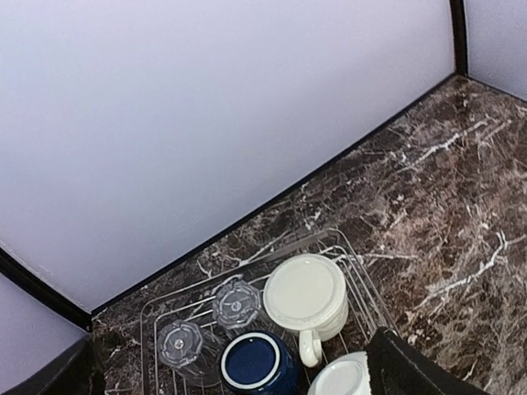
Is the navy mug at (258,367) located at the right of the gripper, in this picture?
yes
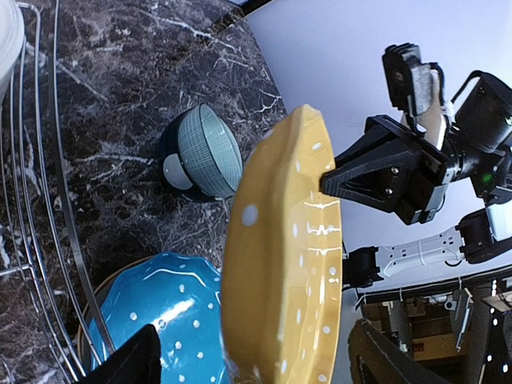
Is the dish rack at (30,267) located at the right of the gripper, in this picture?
no
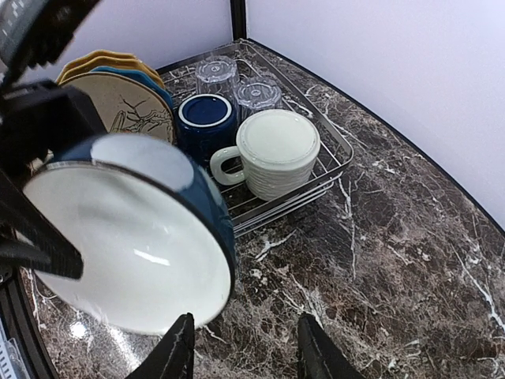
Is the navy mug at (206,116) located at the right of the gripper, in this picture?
no
